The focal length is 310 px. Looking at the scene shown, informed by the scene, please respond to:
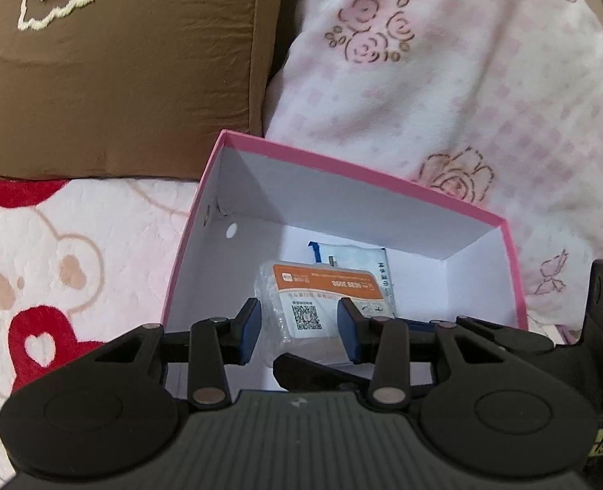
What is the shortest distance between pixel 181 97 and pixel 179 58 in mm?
33

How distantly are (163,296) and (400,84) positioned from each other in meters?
0.266

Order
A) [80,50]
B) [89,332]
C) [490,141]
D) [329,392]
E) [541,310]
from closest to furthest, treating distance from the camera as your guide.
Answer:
1. [329,392]
2. [80,50]
3. [89,332]
4. [490,141]
5. [541,310]

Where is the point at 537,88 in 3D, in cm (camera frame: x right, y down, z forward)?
(22.1, -14.4, 19.4)

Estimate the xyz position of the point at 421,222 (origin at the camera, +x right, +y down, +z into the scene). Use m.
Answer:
(0.116, -0.021, 0.281)

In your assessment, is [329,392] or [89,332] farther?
[89,332]

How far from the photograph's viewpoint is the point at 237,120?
0.806ft

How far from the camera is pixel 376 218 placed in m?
0.280

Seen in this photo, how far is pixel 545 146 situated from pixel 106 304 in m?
0.447

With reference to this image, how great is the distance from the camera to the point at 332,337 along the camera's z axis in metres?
0.154

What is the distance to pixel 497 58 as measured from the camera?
0.611 ft

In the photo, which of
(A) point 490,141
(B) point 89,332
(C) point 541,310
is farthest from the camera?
(C) point 541,310

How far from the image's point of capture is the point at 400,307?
309 mm

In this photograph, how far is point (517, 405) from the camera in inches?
1.90

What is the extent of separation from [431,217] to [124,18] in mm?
313

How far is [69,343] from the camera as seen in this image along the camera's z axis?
0.194 m

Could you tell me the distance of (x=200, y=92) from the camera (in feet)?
0.696

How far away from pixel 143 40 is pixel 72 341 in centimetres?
24.7

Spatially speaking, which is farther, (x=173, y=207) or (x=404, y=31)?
(x=173, y=207)

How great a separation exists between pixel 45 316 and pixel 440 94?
1.282 feet

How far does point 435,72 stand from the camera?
0.205 m

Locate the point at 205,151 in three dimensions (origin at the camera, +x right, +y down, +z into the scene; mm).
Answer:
(-86, -84, 258)

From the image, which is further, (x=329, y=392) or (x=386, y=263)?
(x=386, y=263)
